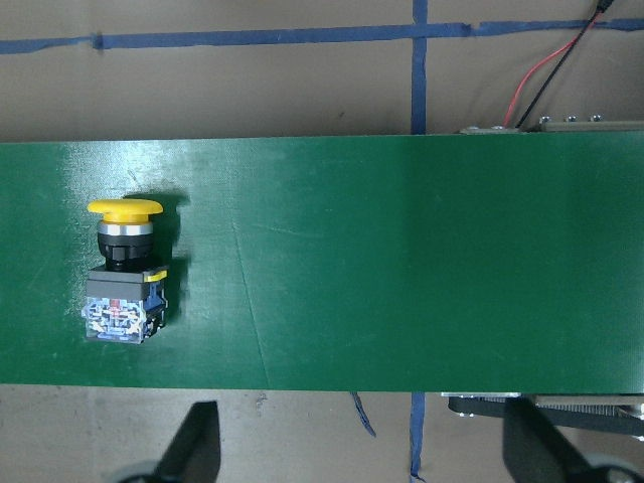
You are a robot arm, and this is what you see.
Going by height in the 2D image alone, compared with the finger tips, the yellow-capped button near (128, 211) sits higher.
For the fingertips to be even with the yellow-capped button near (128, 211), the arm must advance 0.109 meters.
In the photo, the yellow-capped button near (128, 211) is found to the left of the gripper.
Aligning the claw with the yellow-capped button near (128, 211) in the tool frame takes 0.122 meters to the left and 0.063 meters up.
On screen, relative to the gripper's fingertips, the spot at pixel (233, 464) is lower.
